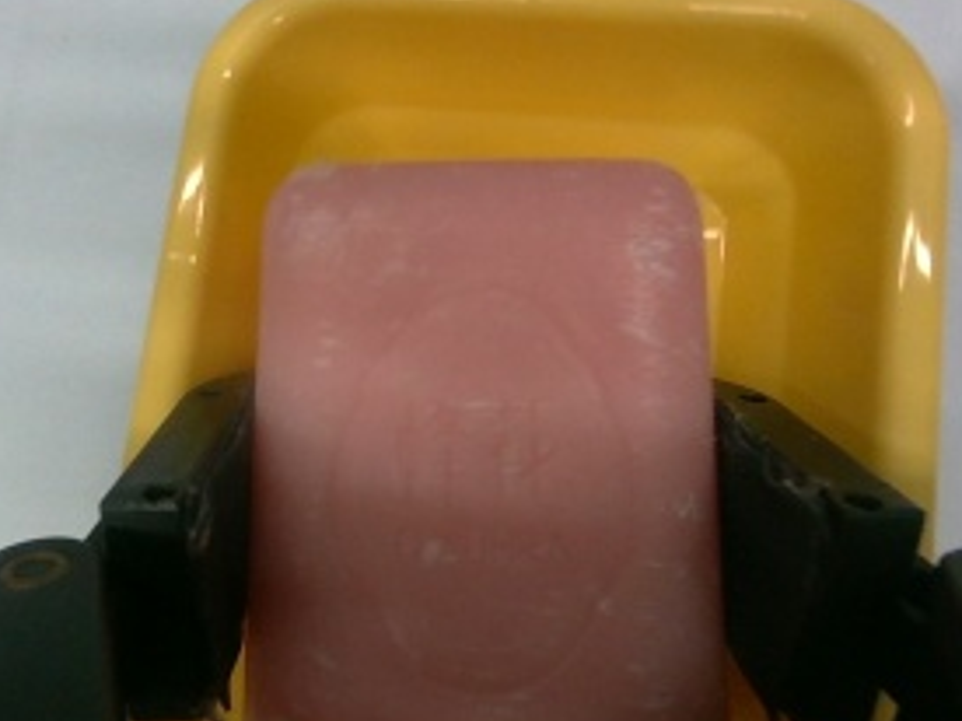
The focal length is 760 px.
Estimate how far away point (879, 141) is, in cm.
9.0
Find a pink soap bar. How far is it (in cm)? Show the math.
Pixel: (484, 645)
Opposite edges: (257, 488), (711, 488)
Span in the image = 711 - 257 = 454 px
Physical span ~ 4.4 cm
Distance from the camera = focal length * physical span / span in the image = 760 * 4.4 / 454 = 7.4 cm
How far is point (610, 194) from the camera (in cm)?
7.4
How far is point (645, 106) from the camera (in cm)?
10.7
